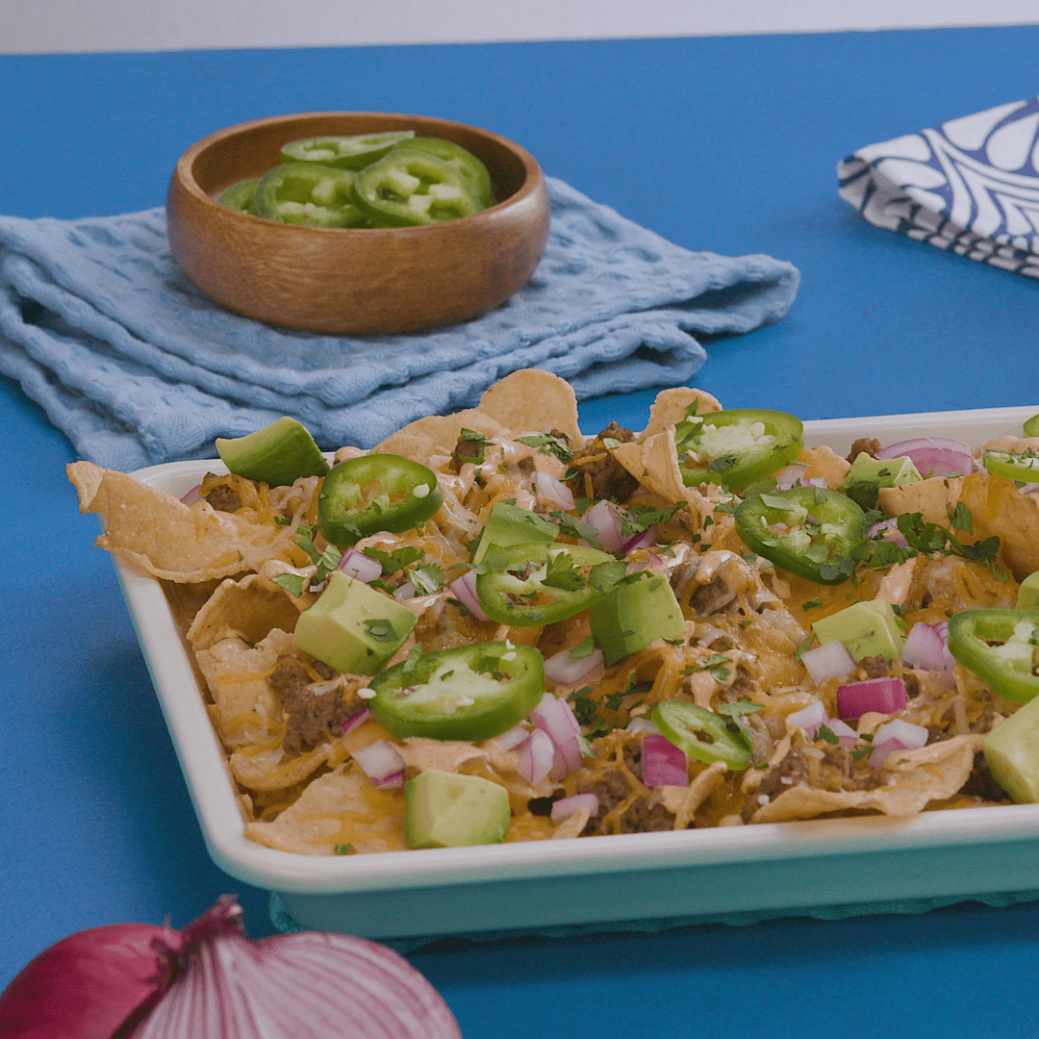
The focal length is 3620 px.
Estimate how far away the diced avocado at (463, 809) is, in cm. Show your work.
Edges: (405, 809), (510, 809)
Physical span: about 2.4 cm
Span in pixels = 510 - 405 = 105 px
Depth = focal length * physical span / span in pixels = 3620 * 2.4 / 105 = 82.7 cm
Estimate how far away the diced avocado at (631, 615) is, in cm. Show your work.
Edges: (592, 633), (677, 600)
Physical span: about 2.2 cm
Span in pixels = sqrt((677 - 592)^2 + (633 - 600)^2) = 91 px
Depth = focal length * physical span / span in pixels = 3620 * 2.2 / 91 = 87.5 cm
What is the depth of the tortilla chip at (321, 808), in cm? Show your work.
Edges: (245, 825), (404, 817)
Physical span: about 3.7 cm
Span in pixels = sqrt((404 - 245)^2 + (825 - 817)^2) = 159 px
Depth = focal length * physical span / span in pixels = 3620 * 3.7 / 159 = 84.2 cm
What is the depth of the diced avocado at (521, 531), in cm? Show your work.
Edges: (476, 552), (559, 530)
Physical span: about 2.1 cm
Span in pixels = sqrt((559 - 476)^2 + (552 - 530)^2) = 86 px
Depth = focal length * physical span / span in pixels = 3620 * 2.1 / 86 = 88.4 cm
